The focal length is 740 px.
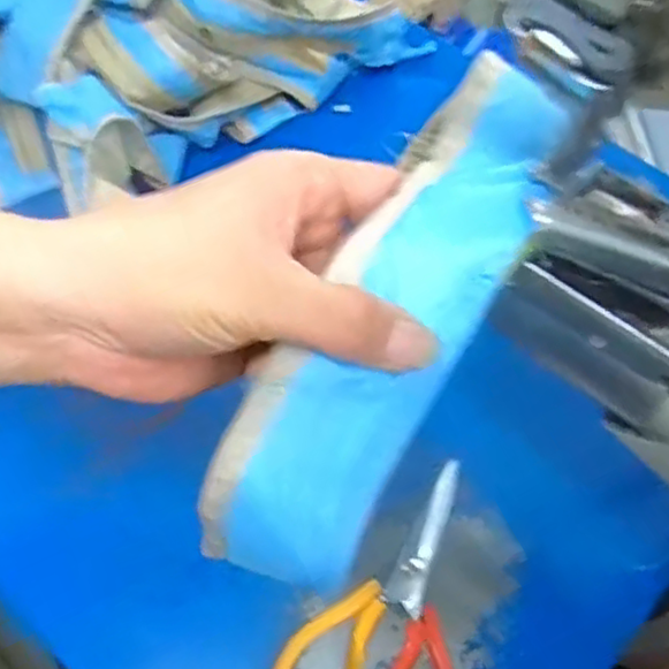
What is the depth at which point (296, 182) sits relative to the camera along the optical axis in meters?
0.253

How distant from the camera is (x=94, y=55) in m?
0.580

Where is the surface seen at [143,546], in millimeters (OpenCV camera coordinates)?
(-124, 138, 479)

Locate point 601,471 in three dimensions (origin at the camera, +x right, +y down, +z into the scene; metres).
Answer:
(0.163, 0.083, 0.441)

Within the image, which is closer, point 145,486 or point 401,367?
point 401,367

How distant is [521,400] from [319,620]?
185 mm

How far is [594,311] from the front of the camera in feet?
0.792

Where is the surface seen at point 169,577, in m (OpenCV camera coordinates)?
(-0.105, 0.156, 0.473)

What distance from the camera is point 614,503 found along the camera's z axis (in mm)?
432

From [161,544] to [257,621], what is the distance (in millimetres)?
81

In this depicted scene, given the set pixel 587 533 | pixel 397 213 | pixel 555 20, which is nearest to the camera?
pixel 555 20

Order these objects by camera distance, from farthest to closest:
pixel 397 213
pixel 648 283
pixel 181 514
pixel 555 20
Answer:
pixel 181 514 > pixel 397 213 > pixel 648 283 > pixel 555 20

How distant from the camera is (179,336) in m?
0.226

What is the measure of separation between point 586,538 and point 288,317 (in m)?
0.300

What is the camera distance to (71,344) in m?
0.233

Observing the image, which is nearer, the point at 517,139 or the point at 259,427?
the point at 259,427

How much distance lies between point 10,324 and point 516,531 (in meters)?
0.338

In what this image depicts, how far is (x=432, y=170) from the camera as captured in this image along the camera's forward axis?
26.2cm

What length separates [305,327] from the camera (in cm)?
22.1

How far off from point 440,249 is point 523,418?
0.256m

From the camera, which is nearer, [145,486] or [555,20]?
[555,20]

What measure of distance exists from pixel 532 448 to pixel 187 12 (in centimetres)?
42.2

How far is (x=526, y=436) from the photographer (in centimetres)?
46.6
